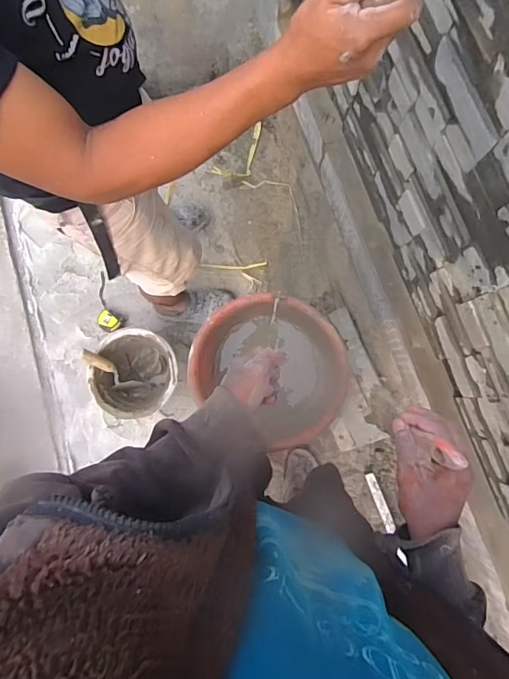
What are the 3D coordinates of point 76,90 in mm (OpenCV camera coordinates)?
(-203, -287, 484)

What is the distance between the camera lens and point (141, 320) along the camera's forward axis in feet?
4.659

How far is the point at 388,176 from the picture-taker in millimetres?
1018

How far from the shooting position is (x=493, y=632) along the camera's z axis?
3.632 ft

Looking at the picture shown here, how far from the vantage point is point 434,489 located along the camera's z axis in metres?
0.461

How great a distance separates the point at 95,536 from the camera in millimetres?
193

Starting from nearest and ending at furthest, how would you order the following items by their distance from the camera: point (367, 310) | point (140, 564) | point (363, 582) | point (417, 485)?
point (140, 564) → point (363, 582) → point (417, 485) → point (367, 310)

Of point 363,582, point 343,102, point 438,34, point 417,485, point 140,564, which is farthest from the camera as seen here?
point 343,102

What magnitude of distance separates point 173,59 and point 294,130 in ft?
1.710

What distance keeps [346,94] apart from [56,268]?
3.366 ft

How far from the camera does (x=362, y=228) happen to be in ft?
3.836

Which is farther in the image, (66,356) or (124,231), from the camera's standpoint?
(66,356)

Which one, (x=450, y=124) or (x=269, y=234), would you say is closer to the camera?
(x=450, y=124)

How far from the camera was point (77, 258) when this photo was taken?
4.678ft

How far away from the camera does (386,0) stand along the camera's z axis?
327mm

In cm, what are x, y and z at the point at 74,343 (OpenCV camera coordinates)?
(-56.1, 0.3, 139.1)

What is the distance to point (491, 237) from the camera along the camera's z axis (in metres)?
0.742

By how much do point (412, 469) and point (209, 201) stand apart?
116.7 cm

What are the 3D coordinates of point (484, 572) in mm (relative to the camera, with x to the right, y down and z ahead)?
(559, 556, 1117)

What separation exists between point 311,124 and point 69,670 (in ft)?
4.425

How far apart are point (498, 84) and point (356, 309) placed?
30.35 inches

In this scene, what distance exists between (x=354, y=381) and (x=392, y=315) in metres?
0.243

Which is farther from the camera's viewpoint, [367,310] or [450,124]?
[367,310]
